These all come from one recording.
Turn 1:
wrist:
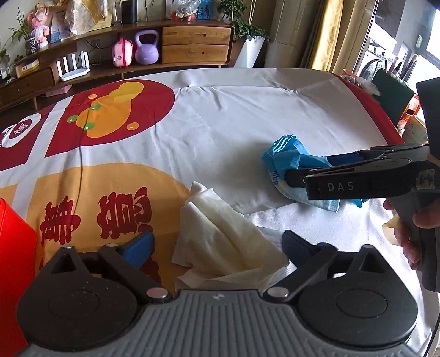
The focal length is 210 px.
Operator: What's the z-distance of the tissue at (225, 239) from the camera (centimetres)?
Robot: roughly 14.4 cm
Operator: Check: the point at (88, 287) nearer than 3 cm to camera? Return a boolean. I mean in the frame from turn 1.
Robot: false
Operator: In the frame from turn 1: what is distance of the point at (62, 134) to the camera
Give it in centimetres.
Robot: roughly 24.9 cm
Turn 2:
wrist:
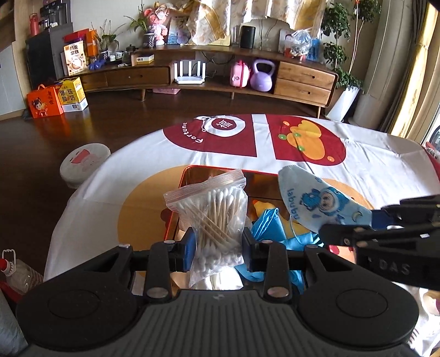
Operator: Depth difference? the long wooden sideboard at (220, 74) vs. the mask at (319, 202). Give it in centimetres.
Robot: roughly 151.4 cm
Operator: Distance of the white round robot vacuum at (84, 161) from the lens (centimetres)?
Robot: roughly 80.3 cm
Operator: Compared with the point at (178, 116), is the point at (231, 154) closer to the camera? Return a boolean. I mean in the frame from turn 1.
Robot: true
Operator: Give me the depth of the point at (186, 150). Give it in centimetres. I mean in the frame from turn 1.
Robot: roughly 25.0 cm
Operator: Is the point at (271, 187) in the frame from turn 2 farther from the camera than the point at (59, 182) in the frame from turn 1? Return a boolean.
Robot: true
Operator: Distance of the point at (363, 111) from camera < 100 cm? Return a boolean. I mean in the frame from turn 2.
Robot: false
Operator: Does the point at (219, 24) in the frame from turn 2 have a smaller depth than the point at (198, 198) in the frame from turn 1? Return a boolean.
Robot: false
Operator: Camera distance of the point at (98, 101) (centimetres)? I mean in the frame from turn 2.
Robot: roughly 163.1 cm
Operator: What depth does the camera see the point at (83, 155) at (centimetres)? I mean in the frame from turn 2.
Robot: roughly 83.1 cm
